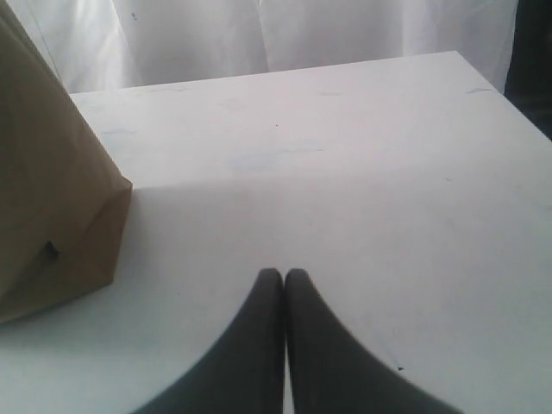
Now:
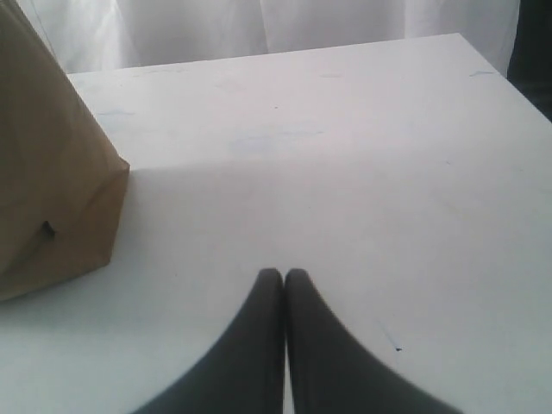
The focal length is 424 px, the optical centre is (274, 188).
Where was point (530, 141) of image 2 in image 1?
[529, 156]
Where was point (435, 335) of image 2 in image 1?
[438, 354]
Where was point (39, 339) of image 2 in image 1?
[41, 360]
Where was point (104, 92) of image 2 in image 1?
[107, 111]
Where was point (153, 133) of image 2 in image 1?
[156, 151]
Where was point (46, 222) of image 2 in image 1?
[49, 243]
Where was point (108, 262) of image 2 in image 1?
[111, 281]
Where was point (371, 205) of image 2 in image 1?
[371, 222]
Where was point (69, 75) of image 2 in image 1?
[72, 95]
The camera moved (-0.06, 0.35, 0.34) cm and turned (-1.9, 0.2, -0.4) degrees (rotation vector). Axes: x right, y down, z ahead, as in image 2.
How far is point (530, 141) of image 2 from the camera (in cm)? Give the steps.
Match in image 1: (529, 156)
Lens distortion: small
Corrected for the turn = (529, 156) rotated by (1.9, -0.2, 0.4) degrees = (528, 144)
Parallax in y = 144 - 141 = 3 px, too small to triangulate
Depth by eye: about 43.8 cm
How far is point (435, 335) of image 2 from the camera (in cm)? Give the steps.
Match in image 1: (438, 354)
Lens distortion: small
Corrected for the turn = (438, 354) rotated by (1.9, -0.2, 0.4) degrees = (433, 339)
Parallax in y = 339 - 335 = 4 px, too small to triangulate
Depth by eye: about 27.5 cm
